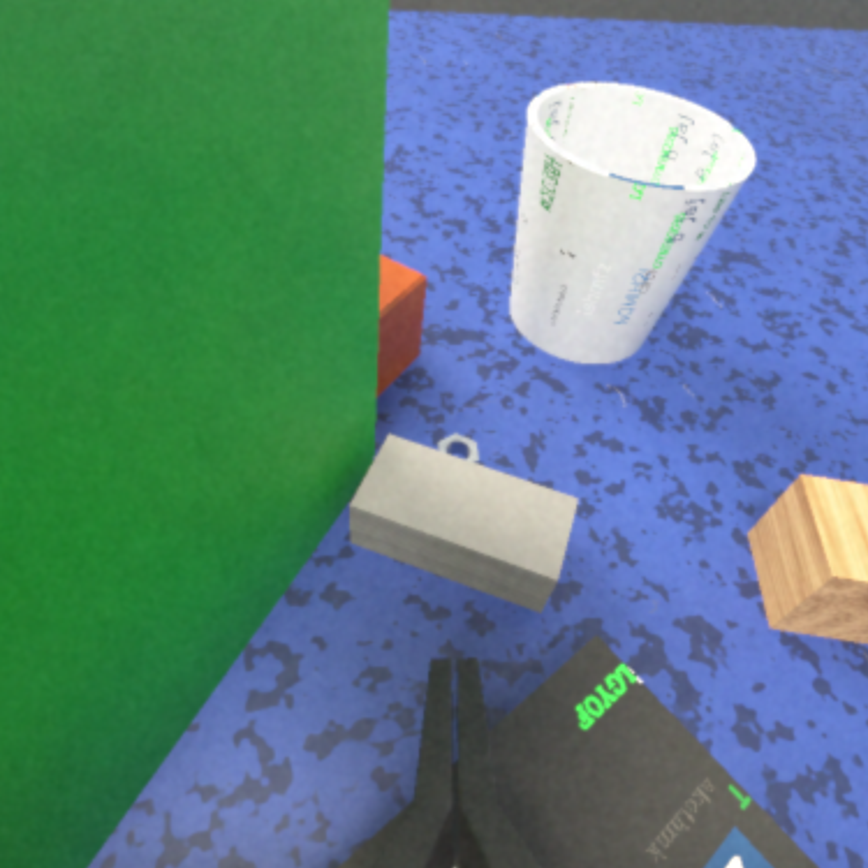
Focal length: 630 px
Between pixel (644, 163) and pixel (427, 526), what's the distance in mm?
177 millimeters.
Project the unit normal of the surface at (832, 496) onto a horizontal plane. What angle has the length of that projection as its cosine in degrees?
90 deg.
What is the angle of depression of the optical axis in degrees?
50 deg.
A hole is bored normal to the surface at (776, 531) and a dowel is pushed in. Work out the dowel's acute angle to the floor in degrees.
0 deg.
